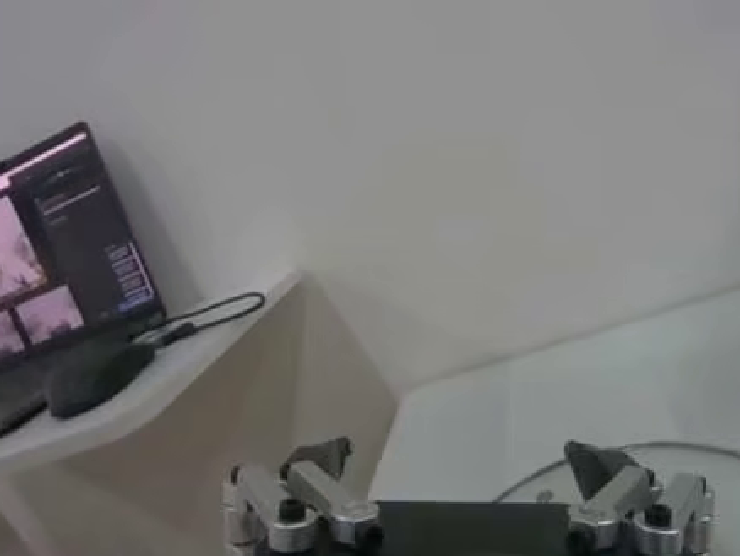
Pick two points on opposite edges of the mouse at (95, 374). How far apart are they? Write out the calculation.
Physical size ≈ 9.6 cm
Opposite edges: (47, 399), (153, 346)
Size in pixels = √((153 − 47)² + (399 − 346)²) = 119 px
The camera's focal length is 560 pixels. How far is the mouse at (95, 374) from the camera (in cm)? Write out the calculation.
Depth = focal length × physical size / size in pixels = 560 × 9.6 / 119 = 45.2 cm
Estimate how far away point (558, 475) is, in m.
0.470
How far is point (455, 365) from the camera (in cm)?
73.4
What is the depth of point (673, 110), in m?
0.588
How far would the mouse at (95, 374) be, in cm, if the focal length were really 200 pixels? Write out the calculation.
Depth = focal length × physical size / size in pixels = 200 × 9.6 / 119 = 16.1 cm
